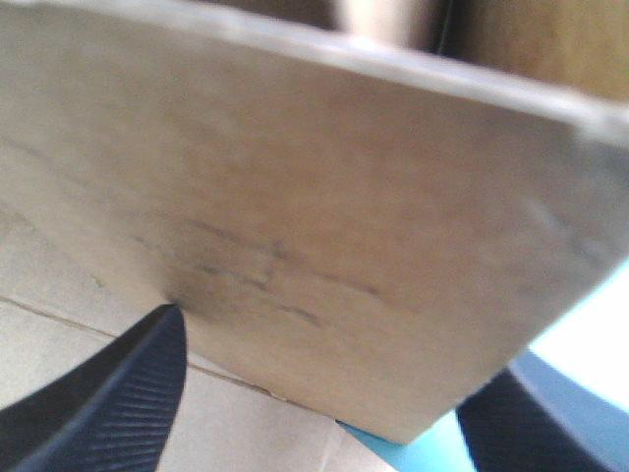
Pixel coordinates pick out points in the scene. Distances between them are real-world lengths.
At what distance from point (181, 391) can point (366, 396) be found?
0.047 meters

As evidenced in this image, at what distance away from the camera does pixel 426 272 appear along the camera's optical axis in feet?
0.214

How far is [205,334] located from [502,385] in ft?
0.273

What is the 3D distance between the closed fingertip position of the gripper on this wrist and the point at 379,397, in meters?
0.021

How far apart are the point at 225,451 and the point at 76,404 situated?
0.123 meters

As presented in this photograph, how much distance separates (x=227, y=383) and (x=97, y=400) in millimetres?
123

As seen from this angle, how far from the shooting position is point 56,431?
0.222 feet

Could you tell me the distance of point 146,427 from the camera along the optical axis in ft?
0.320

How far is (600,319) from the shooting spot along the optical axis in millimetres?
199

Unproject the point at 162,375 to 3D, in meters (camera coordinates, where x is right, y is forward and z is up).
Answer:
(-0.032, 0.104, -0.034)

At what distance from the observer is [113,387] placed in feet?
0.269

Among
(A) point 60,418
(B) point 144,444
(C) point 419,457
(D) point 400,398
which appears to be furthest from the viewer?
(C) point 419,457

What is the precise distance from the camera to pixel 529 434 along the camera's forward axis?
82mm

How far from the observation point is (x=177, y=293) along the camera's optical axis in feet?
0.385

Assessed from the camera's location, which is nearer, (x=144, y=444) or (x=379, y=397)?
(x=144, y=444)

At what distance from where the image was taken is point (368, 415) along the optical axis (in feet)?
0.473

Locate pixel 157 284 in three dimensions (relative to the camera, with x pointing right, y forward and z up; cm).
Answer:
(-3.8, 11.9, -1.7)

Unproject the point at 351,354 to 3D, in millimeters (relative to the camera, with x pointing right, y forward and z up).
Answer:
(8, 103, -30)

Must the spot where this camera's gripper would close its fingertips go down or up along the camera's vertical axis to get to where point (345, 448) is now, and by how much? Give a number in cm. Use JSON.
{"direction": "down", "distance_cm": 5.5}

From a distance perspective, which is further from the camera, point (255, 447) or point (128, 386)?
point (255, 447)

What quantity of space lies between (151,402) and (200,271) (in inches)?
1.11

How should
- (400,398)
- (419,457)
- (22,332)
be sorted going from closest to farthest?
1. (400,398)
2. (419,457)
3. (22,332)

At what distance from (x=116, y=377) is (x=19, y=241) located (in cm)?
17.7

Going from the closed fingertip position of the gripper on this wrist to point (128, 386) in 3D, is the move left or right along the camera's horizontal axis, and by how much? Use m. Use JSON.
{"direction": "left", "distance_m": 0.035}

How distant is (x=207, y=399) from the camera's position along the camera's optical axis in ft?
0.629

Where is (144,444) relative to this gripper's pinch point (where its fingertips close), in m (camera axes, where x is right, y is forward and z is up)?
(-0.035, -0.025, -0.014)

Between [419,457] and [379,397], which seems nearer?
[379,397]
